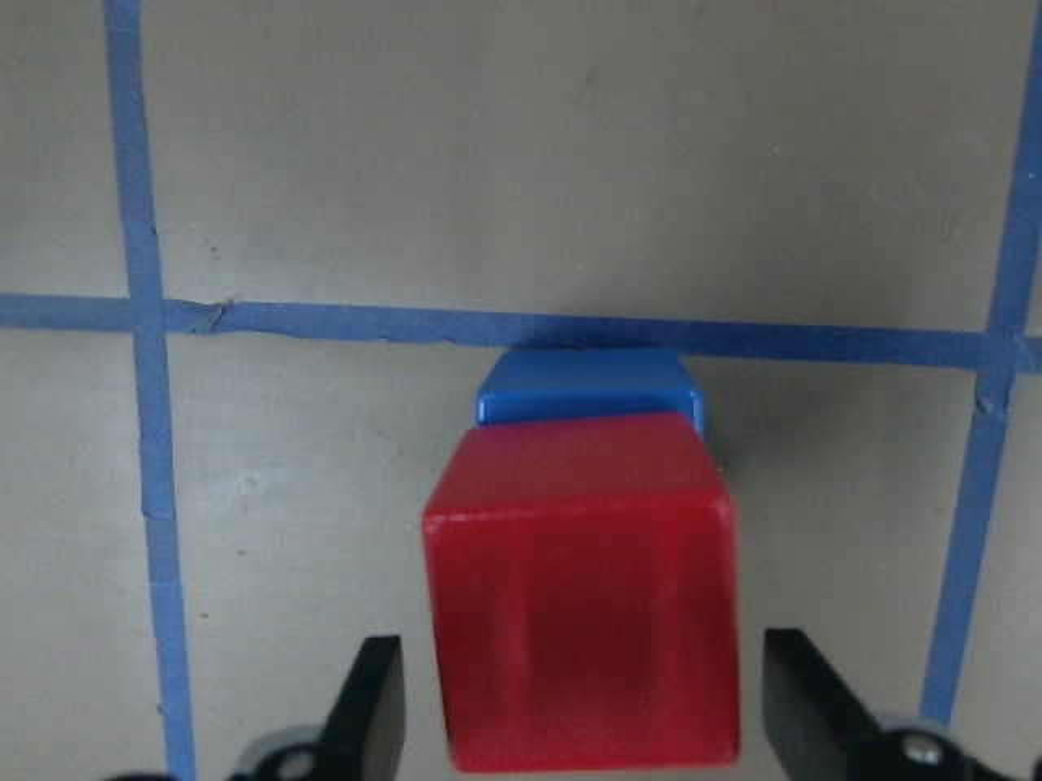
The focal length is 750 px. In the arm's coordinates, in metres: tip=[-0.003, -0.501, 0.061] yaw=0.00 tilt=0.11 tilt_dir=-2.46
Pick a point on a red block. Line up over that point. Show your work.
Red block: pixel (580, 536)
Spot straight below the gripper: (581, 668)
Error right in the image: about 0.001 m
Error up in the image: about 0.041 m
Image right, in the arm's axes = (cos(yaw), sin(yaw)) = (cos(0.00), sin(0.00)) = (1.000, 0.000)
Image up, in the arm's axes = (-sin(yaw), cos(yaw)) = (0.000, 1.000)
Move = error right * image right + error up * image up = 0.001 * (1.000, 0.000) + 0.041 * (0.000, 1.000) = (0.001, 0.041) m
Goal = tip + move = (-0.003, -0.501) + (0.001, 0.041) = (-0.002, -0.460) m
Distance to move = sqrt(0.001^2 + 0.041^2) = 0.041 m
Lined up before the move (within 0.02 m)? 0.041 >= 0.02, so no
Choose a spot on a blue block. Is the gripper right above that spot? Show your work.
Blue block: pixel (533, 383)
Spot straight below the gripper: (581, 668)
Error right in the image: about -0.011 m
Error up in the image: about 0.058 m
Image right, in the arm's axes = (cos(yaw), sin(yaw)) = (cos(0.00), sin(0.00)) = (1.000, 0.000)
Image up, in the arm's axes = (-sin(yaw), cos(yaw)) = (0.000, 1.000)
Move = error right * image right + error up * image up = -0.011 * (1.000, 0.000) + 0.058 * (0.000, 1.000) = (-0.011, 0.058) m
Goal = tip + move = (-0.003, -0.501) + (-0.011, 0.058) = (-0.014, -0.443) m
Distance to move = sqrt((-0.011)^2 + 0.058^2) = 0.059 m
Lined up (within 0.02 m)? 0.059 >= 0.02, so no
